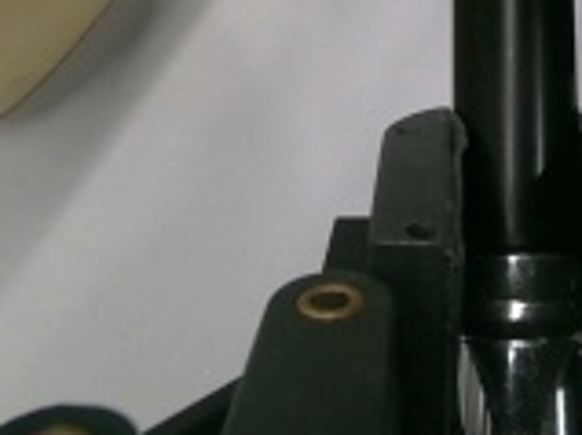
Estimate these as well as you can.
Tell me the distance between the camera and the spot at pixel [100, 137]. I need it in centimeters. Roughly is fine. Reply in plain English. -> As far as I can tell, the spot at pixel [100, 137] is 21 cm from the camera.
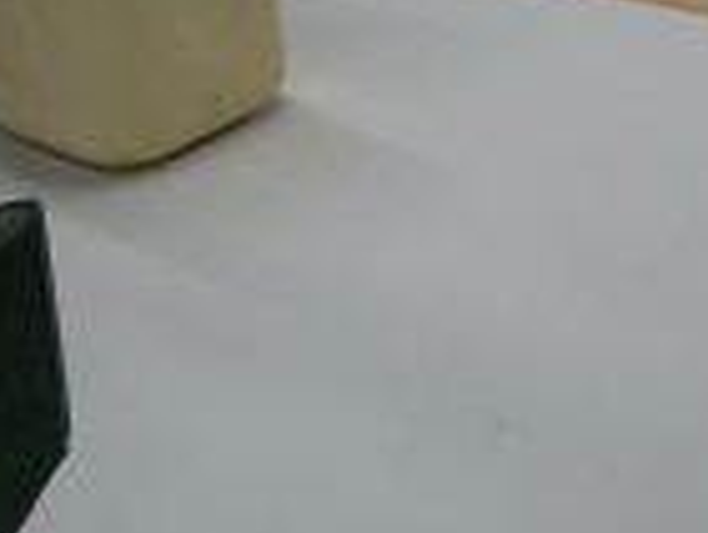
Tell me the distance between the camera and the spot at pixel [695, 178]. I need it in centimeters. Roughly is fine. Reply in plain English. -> As far as I can tell, the spot at pixel [695, 178] is 31 cm from the camera.
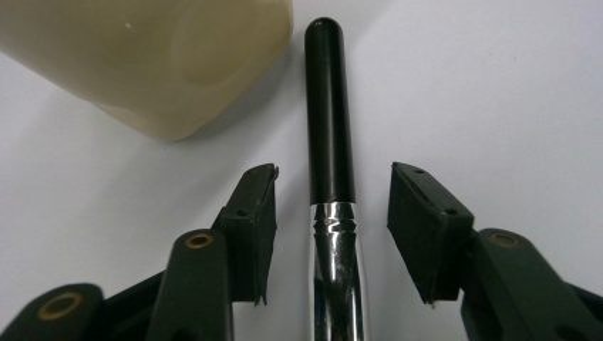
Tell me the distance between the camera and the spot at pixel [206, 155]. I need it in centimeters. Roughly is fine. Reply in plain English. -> As far as I can tell, the spot at pixel [206, 155] is 13 cm from the camera.
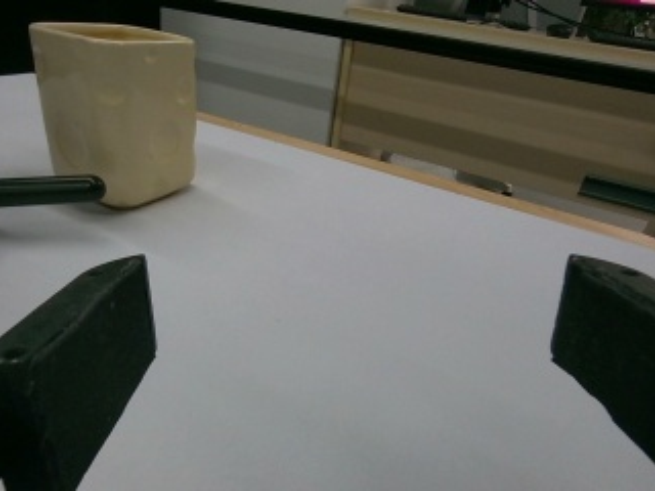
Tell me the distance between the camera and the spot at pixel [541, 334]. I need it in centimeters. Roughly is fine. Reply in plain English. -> As far as I can tell, the spot at pixel [541, 334] is 25 cm from the camera.
